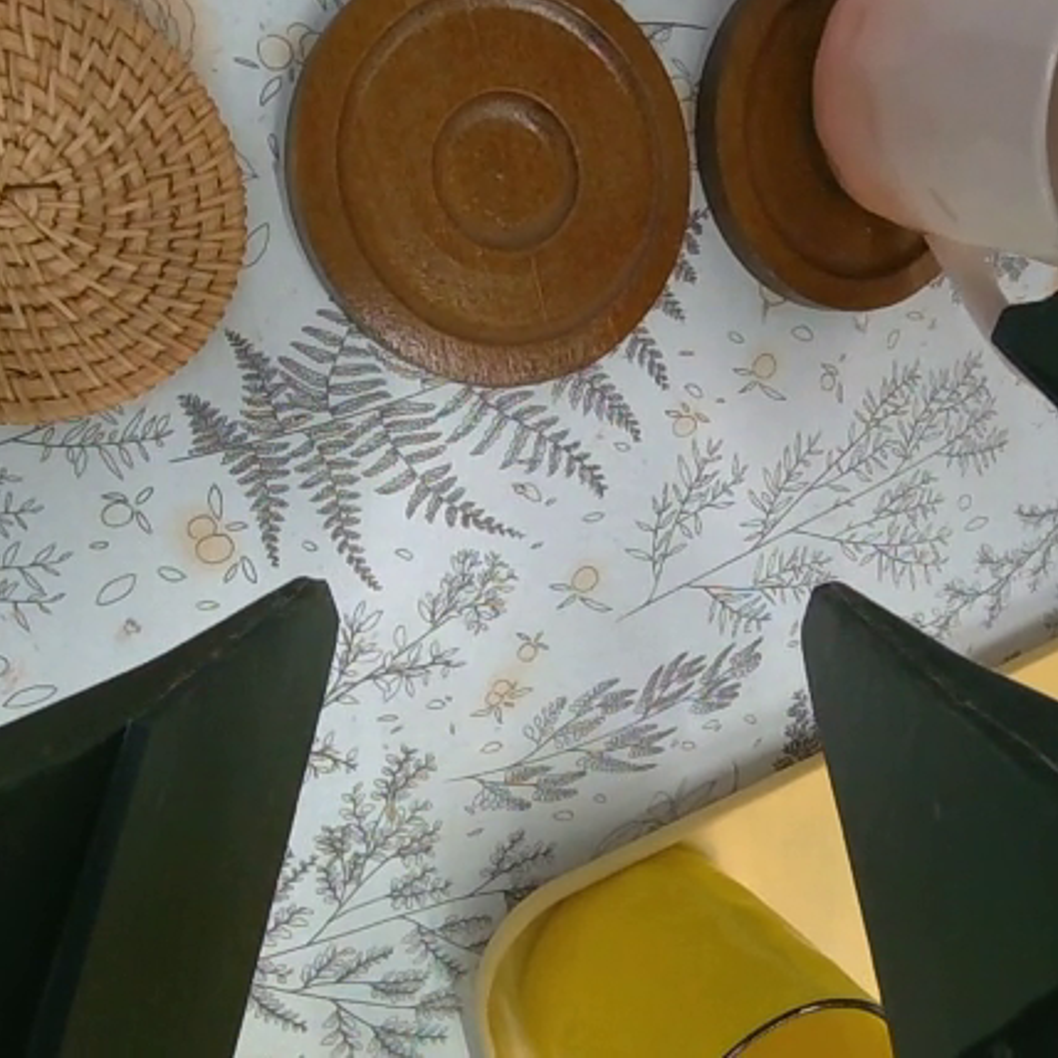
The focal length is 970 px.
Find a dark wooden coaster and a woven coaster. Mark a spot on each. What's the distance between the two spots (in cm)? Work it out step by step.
Dark wooden coaster: pixel (488, 144), depth ≈ 24.7 cm
Woven coaster: pixel (21, 181), depth ≈ 20.5 cm
Gap across the image ≈ 9.9 cm
Depth gap = 24.7 − 20.5 = 4.2 cm
Total distance = √(gap across the image² + depth gap²) = √(9.9² + 4.2²) = 10.8 cm
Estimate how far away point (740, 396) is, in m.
0.302
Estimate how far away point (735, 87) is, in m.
0.271
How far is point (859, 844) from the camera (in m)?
0.122
